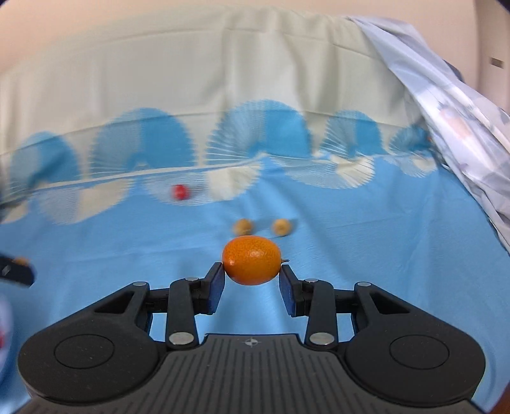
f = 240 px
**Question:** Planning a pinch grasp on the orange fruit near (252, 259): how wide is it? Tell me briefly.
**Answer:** The orange fruit near (252, 259) measures 34 millimetres across.

